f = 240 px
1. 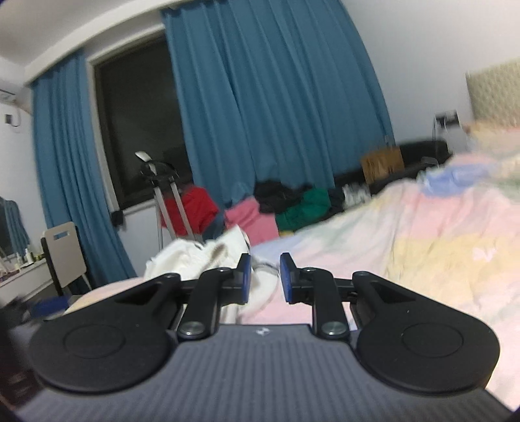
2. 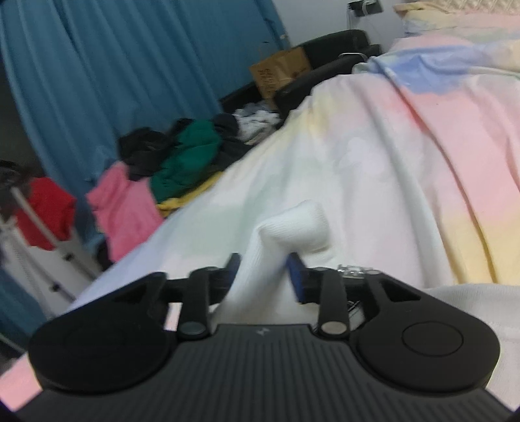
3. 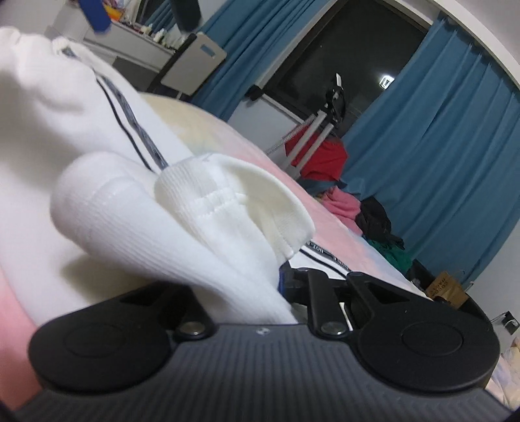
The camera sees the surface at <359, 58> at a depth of 1.60 meters.
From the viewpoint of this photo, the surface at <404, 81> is 1.40 meters away.
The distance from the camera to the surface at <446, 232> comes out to 1.43 meters.
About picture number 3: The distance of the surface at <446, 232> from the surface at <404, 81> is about 1.16 meters.
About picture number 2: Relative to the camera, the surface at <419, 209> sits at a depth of 0.17 meters.
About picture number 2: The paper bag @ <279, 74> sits 1.06 meters from the camera.
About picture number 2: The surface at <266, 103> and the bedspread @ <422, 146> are 1.10 meters apart.
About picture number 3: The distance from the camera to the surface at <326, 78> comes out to 1.73 meters.
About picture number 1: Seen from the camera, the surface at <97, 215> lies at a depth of 1.63 meters.
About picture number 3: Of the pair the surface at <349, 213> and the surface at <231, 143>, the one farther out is the surface at <349, 213>.
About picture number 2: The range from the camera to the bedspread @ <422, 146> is 0.21 meters.
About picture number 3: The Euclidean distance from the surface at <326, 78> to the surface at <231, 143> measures 1.56 meters.
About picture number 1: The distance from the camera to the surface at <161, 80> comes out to 1.70 meters.
